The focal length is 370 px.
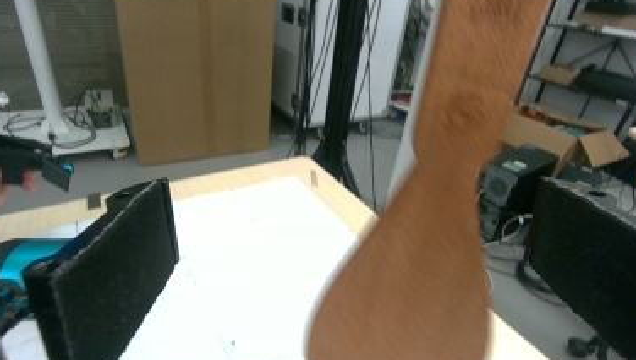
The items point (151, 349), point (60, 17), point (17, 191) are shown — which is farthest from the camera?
point (60, 17)

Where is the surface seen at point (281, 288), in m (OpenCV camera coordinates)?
(-0.049, 0.144, 0.490)

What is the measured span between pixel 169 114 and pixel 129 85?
231 mm

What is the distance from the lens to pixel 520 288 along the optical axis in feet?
4.978

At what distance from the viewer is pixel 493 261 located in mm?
1647

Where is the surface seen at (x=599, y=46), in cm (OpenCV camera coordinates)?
(208.7, -99.3, 273.6)

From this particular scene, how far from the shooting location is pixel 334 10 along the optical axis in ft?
5.015

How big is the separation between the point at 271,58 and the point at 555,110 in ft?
7.066

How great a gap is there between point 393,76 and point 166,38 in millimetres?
1579

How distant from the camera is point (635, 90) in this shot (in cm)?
238.5

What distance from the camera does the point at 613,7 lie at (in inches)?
100.87

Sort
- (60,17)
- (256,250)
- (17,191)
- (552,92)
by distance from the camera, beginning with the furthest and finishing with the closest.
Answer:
(552,92), (60,17), (17,191), (256,250)

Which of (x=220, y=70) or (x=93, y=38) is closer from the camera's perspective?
(x=220, y=70)

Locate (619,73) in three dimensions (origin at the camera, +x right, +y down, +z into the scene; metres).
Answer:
(2.087, -0.738, 2.556)

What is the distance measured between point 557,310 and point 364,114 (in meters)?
1.641

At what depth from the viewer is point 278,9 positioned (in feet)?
7.559

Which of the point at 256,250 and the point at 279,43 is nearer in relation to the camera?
the point at 256,250

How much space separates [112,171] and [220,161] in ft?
1.837

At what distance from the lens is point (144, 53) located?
1.699 m

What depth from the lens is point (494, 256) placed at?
1.678 m

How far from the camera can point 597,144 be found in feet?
7.433

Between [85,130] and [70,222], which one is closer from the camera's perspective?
[70,222]

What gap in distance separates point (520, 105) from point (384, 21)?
1218 mm
